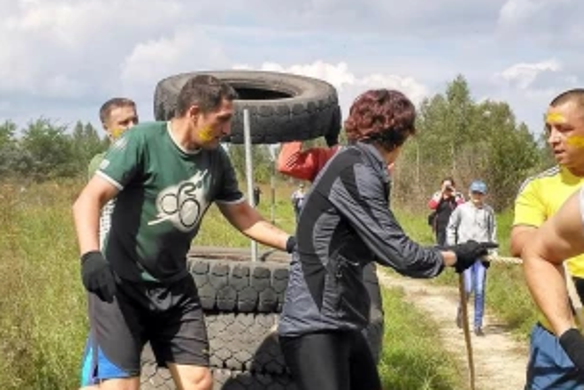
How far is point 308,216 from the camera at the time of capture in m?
3.82

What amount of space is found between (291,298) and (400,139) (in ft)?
2.60

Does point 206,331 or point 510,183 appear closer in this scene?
point 206,331

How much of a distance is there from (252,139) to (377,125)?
262 cm

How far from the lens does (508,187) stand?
2891 centimetres

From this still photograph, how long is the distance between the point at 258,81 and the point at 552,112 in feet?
12.0

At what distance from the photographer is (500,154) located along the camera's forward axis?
1147 inches

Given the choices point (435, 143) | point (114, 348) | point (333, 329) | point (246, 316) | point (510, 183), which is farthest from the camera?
point (435, 143)

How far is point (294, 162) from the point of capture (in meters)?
6.95

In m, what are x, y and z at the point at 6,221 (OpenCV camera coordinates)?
(-2.08, 0.21, 7.40)

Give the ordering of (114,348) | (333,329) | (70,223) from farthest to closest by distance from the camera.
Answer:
(70,223)
(114,348)
(333,329)

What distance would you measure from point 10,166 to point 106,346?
284 inches

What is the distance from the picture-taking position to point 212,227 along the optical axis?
57.2ft

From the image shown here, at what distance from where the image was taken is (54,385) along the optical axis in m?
5.37

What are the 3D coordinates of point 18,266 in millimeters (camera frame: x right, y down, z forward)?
(-1840, 488, 6790)

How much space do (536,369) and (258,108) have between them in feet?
10.0

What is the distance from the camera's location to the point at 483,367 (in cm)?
904

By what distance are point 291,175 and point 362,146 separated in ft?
10.2

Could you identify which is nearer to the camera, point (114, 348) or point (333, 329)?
point (333, 329)

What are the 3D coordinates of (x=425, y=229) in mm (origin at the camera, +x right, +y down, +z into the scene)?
(3264, 840, 23672)

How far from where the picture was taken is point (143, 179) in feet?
15.0

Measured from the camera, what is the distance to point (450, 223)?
12.0m

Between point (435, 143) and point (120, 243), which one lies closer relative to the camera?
point (120, 243)
